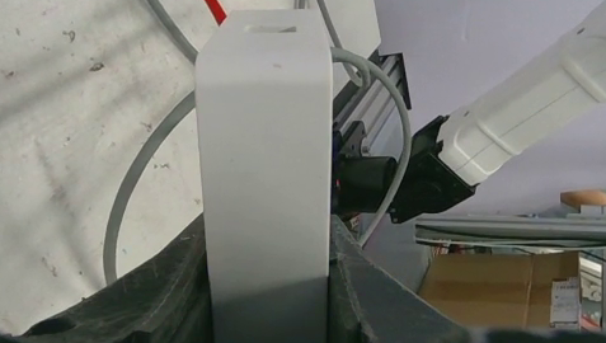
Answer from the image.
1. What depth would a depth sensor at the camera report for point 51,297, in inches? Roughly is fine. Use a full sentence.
The image puts point 51,297 at a depth of 11 inches.
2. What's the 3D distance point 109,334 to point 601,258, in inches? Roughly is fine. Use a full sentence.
Point 109,334 and point 601,258 are 38 inches apart.
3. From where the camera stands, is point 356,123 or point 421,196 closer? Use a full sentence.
For point 356,123 versus point 421,196, closer to the camera is point 421,196.
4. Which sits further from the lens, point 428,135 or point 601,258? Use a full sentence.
Looking at point 601,258 and point 428,135, the one further back is point 601,258.
